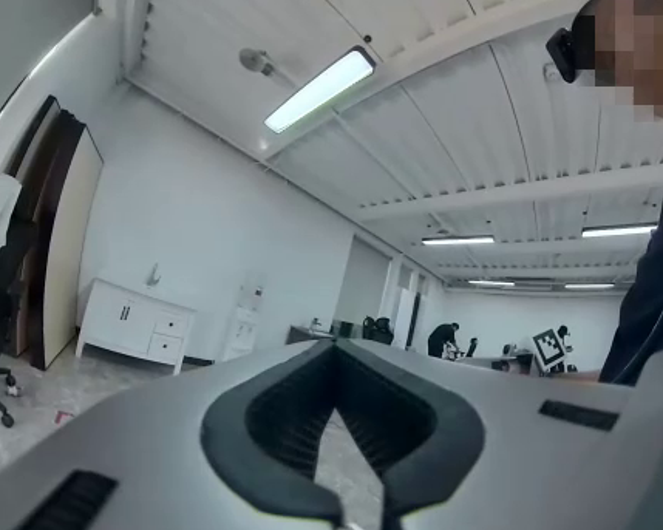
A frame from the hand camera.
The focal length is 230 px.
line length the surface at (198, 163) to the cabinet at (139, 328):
2.0 m
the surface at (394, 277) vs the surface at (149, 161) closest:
The surface at (149, 161)
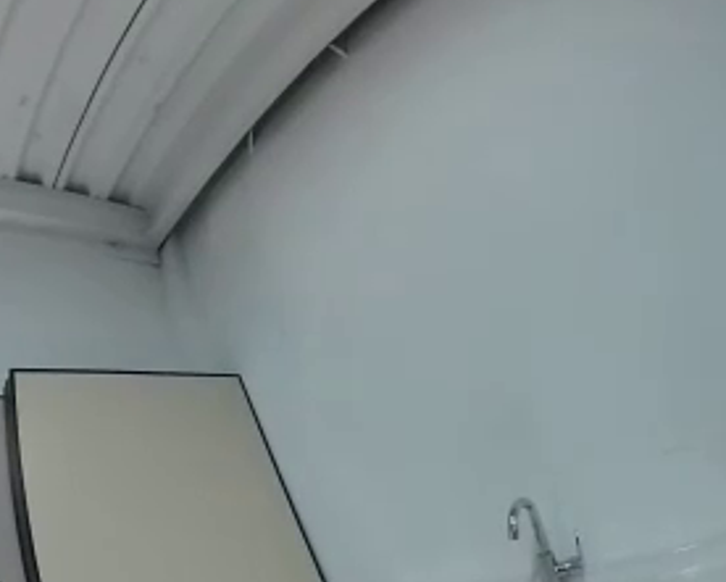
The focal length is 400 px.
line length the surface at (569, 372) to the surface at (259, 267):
1.3 m
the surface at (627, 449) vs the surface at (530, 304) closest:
The surface at (627, 449)
